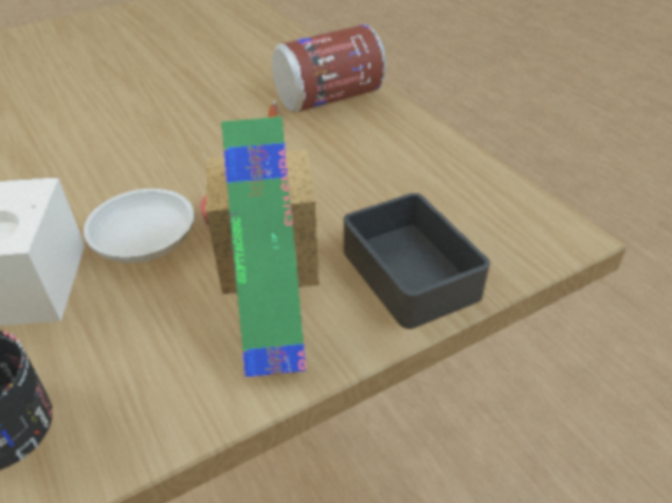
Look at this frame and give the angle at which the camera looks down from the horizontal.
41 deg
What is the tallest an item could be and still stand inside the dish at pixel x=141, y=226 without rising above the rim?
13 mm
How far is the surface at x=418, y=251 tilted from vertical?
90 deg
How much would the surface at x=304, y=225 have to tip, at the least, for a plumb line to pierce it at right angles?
90 deg
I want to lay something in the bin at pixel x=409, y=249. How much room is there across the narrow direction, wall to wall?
67 mm
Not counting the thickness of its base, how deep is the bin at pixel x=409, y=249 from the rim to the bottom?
32 mm
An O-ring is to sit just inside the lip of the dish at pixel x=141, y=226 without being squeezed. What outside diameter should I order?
86 mm
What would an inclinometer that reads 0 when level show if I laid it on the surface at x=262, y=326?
46 deg
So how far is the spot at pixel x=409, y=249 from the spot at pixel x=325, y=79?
243 mm
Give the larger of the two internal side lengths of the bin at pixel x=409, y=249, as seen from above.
97 mm
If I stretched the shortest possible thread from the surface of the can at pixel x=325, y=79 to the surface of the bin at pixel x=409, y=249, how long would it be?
204 mm
